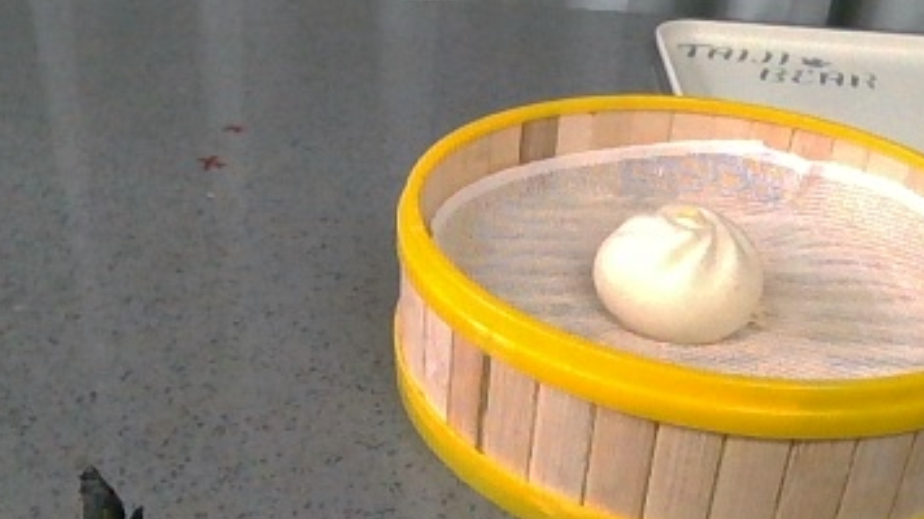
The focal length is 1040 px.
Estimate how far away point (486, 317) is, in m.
0.294
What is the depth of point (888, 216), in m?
0.419
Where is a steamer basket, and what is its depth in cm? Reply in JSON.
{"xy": [655, 463], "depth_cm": 28.3}
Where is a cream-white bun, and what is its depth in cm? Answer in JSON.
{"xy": [678, 271], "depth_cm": 34.3}
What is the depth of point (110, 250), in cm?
44.6
